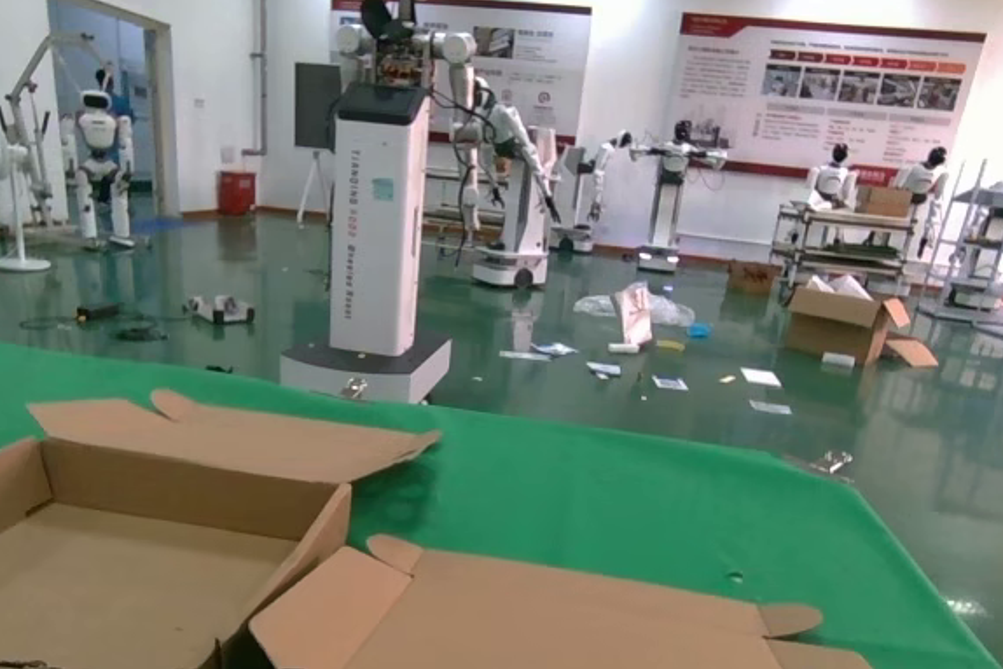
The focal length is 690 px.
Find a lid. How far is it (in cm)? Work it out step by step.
Location: (252, 442)
Edges: (37, 405), (402, 461)
Span in pixels = sqrt((402 - 37)^2 + (461 - 405)^2) = 369 px
Real span: about 30.4 cm
Distance = focal length * real span / span in pixels = 690 * 30.4 / 369 = 56.8 cm
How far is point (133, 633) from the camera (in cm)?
39.7
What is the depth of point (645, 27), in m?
6.212
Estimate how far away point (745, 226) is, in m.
6.584
